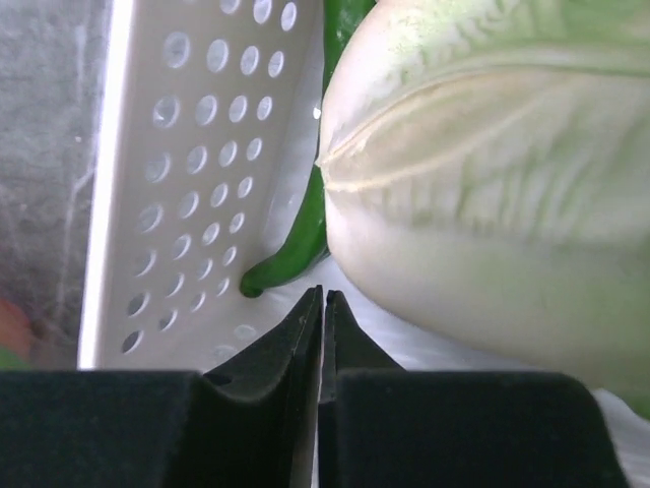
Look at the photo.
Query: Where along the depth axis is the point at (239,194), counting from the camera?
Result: It's roughly 161 millimeters from the lens.
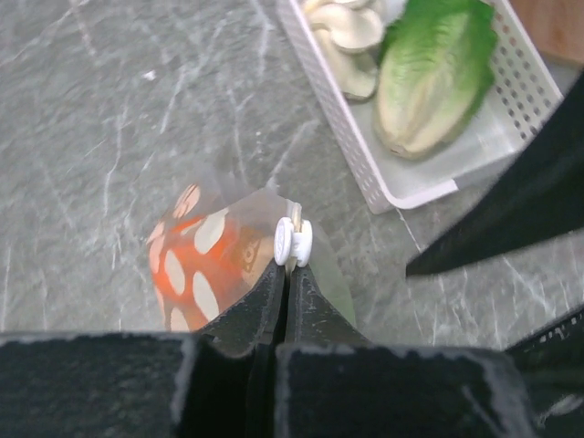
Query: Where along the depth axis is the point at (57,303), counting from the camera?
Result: It's roughly 385 millimeters from the lens.
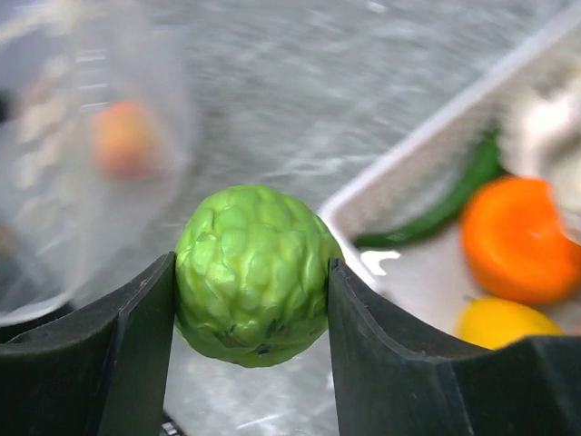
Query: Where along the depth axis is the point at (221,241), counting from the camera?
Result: It's roughly 136 millimeters from the lens.
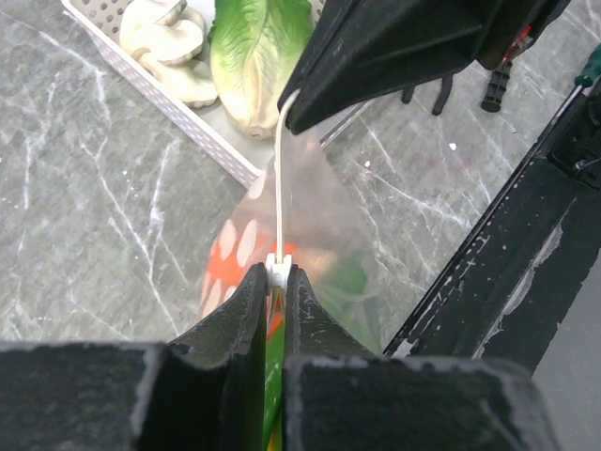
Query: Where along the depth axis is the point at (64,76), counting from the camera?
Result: It's roughly 463 millimeters from the lens.
